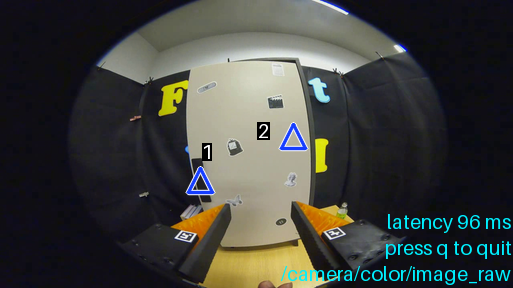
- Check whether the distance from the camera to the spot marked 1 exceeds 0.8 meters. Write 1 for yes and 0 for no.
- 0
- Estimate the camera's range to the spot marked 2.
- 0.354 meters
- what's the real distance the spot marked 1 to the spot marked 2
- 0.283 meters
